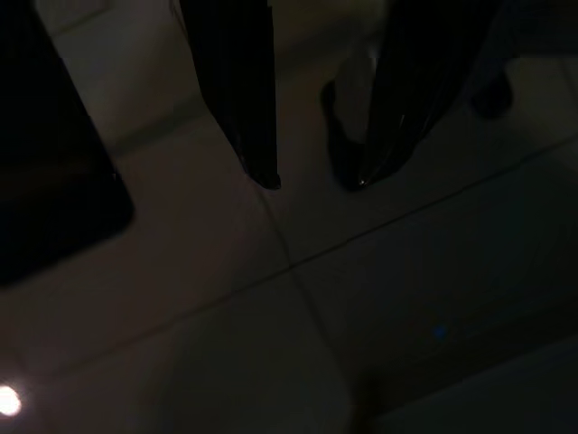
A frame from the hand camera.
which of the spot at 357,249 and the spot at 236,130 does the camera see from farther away spot at 357,249
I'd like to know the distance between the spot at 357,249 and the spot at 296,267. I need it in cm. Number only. 11.9
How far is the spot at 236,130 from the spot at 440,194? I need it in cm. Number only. 63.9
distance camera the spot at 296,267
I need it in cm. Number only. 68.0
